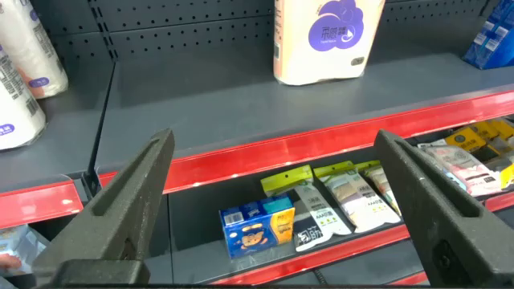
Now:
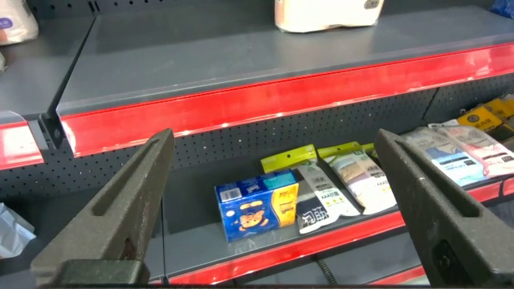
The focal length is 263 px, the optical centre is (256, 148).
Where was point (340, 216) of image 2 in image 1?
[334, 234]
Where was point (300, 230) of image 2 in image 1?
[297, 248]
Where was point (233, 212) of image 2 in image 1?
[235, 233]
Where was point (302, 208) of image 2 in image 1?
[298, 227]
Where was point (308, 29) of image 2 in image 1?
[304, 82]
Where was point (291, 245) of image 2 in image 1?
[288, 261]
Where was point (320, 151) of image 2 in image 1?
[316, 170]
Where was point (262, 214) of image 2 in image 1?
[261, 234]
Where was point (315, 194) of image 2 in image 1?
[310, 214]
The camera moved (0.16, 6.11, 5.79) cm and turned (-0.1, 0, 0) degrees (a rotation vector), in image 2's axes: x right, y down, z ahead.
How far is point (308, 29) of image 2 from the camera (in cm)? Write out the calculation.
Match in image 1: (304, 82)
Lens distortion: small
With the camera's turn undone = (304, 82) rotated by (0.1, 0, 0) degrees = (304, 82)
Disparity in y = 82 - 29 = 53 px
Pixels from centre = 82 - 148 = -66 px
Depth = (focal length × move down - pixels from centre × move ahead) / disparity = (263 × 6.11 - (-66) × 5.79) / 53 = (1606.93 - (-382.14)) / 53 = 1989.07 / 53 = 37.5 cm
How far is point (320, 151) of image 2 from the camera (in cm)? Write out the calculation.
Match in image 1: (316, 170)
Lens distortion: small
With the camera's turn undone = (316, 170) rotated by (0.1, 0, 0) degrees = (316, 170)
Disparity in y = 170 - 151 = 19 px
Pixels from centre = 170 - 148 = 22 px
Depth = (focal length × move down - pixels from centre × move ahead) / disparity = (263 × 6.11 - 22 × 5.79) / 19 = (1606.93 - 127.38) / 19 = 1479.55 / 19 = 77.9 cm
